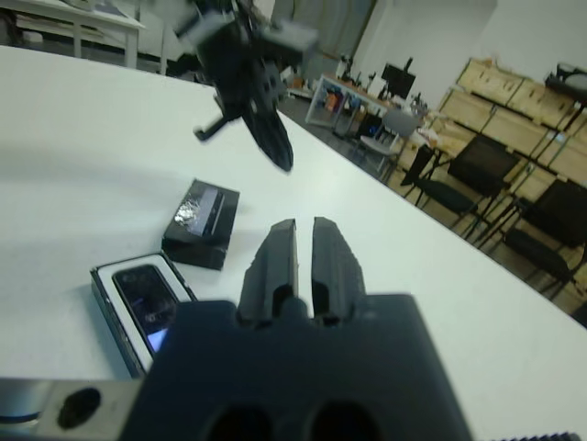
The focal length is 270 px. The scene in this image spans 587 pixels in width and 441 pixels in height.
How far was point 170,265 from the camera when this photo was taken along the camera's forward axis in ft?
0.659

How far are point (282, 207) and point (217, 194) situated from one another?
102mm

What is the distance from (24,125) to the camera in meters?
0.303

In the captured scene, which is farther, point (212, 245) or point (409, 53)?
point (409, 53)

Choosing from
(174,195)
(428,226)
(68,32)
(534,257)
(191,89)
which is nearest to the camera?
(174,195)

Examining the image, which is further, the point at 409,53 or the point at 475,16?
the point at 409,53

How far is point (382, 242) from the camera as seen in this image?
400mm

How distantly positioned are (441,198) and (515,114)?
926 mm

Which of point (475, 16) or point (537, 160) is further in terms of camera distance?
point (475, 16)

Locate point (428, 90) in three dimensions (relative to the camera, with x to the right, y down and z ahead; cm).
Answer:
(154.1, -178.0, 333.0)

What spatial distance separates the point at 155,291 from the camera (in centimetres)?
18.1

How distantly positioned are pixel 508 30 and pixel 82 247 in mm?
2925

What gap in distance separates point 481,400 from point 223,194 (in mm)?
317

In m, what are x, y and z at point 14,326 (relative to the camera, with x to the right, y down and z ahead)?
(-0.166, 0.052, 0.151)

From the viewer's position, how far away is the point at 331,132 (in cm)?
348.6

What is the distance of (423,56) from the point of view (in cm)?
337.0

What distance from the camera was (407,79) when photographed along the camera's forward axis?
10.018 ft

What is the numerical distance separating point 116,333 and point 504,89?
275.1 centimetres

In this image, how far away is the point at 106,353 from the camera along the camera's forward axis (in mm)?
160

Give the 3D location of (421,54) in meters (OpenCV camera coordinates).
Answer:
(1.482, -2.266, 3.391)

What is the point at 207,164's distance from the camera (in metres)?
0.393

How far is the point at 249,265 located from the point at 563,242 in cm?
214.6

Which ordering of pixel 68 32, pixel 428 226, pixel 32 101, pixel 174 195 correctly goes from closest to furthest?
pixel 174 195, pixel 32 101, pixel 428 226, pixel 68 32
